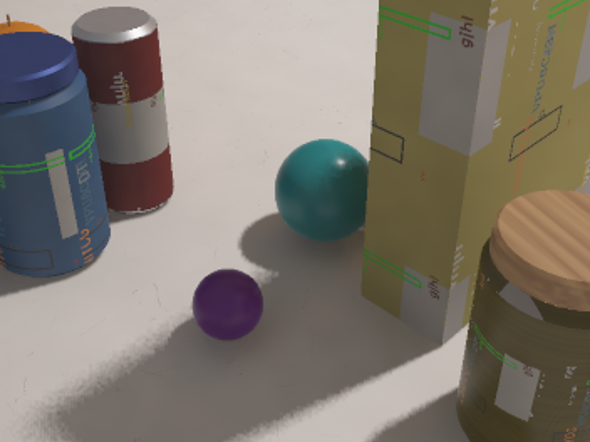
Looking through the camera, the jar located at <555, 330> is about 31.1 centimetres away.
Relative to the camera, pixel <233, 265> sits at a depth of 49.5 centimetres.
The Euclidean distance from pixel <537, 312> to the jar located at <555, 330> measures 1.0 centimetres.
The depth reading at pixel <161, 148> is 52.0 centimetres.
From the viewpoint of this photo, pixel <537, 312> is 31.3 centimetres away.
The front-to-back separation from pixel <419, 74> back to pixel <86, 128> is 8.6 centimetres.
